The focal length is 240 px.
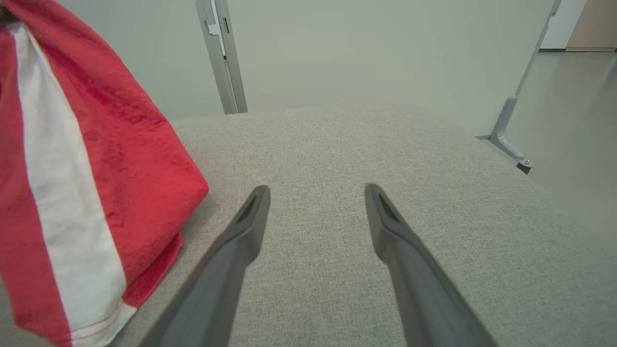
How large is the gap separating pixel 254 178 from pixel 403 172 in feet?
0.57

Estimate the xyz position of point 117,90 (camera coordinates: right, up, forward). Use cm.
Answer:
(-16.7, 7.2, 20.2)

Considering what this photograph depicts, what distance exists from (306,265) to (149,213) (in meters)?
0.13

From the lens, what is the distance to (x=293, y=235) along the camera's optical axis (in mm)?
213

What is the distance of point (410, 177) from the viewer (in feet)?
0.90

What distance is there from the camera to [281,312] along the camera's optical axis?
0.17 meters

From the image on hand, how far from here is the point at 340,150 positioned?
0.32m

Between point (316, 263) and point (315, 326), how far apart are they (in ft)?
0.14

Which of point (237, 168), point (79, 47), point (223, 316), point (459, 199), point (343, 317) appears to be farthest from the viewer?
point (237, 168)

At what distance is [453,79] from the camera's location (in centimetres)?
79.7

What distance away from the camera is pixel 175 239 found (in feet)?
0.66

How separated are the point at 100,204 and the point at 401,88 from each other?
841 millimetres

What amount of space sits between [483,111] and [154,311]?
1.10 meters

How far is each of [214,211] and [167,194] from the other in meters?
0.05

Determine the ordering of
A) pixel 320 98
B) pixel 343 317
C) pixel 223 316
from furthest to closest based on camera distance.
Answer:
pixel 320 98 > pixel 343 317 > pixel 223 316

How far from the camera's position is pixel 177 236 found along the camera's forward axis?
203 mm

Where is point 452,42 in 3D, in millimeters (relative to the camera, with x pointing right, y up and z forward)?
(446, 408, 726)

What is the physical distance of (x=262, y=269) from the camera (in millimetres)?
190

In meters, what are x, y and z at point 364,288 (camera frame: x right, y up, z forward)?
(0.042, -0.086, 0.178)

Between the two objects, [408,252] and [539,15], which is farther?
[539,15]

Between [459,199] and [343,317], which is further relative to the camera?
[459,199]

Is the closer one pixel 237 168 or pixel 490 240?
pixel 490 240

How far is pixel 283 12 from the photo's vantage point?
0.63 m
